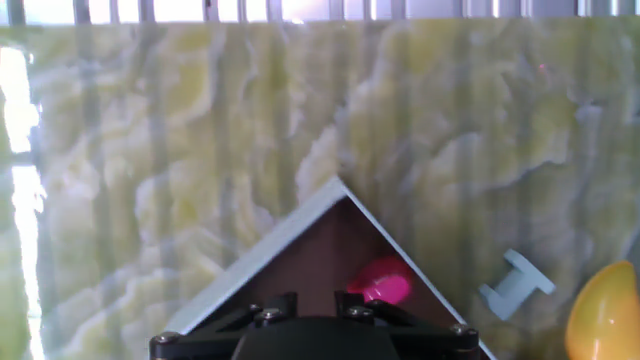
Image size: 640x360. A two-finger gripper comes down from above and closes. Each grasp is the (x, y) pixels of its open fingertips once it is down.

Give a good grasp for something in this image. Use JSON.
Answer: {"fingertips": [[480, 322], [538, 248]]}

